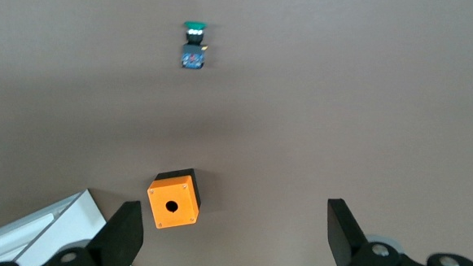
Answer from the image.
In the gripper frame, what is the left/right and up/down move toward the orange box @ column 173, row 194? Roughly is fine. It's 13 centimetres left and 17 centimetres down in the gripper's frame.
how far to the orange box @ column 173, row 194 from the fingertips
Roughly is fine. Distance is 43 centimetres.
